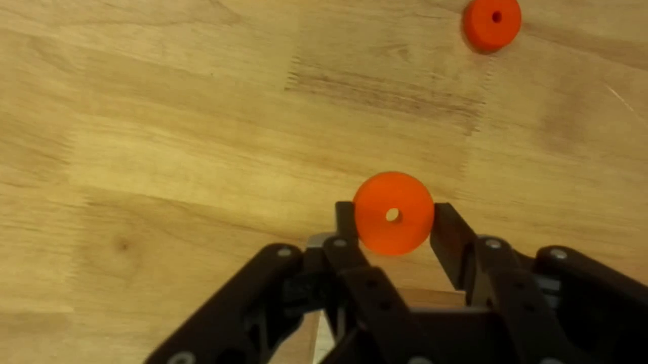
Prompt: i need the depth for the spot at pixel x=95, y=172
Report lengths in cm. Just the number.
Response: 21.1

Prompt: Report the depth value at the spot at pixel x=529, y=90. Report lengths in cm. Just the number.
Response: 25.9

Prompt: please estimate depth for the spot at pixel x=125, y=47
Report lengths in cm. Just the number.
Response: 20.8

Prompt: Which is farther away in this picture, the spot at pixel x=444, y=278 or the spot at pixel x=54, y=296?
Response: spot at pixel x=444, y=278

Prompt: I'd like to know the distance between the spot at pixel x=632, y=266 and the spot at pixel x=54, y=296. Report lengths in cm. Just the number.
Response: 40.3

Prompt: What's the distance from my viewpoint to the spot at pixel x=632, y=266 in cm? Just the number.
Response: 29.1

